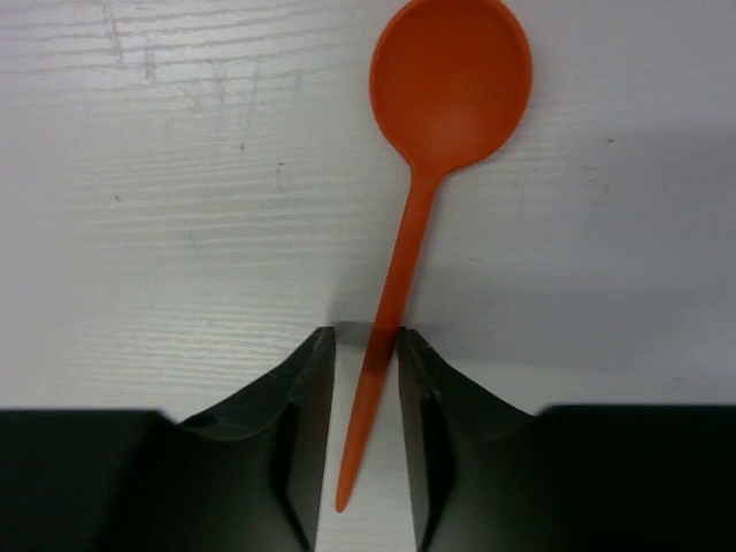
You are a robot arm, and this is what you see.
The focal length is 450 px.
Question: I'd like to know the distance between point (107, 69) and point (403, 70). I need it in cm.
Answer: 8.8 cm

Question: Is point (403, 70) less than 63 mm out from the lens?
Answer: no

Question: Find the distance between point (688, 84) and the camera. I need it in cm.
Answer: 11.8 cm

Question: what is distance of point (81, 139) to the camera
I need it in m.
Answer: 0.141 m

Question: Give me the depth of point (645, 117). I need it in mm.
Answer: 122 mm

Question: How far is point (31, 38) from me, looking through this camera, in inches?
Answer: 5.2 in

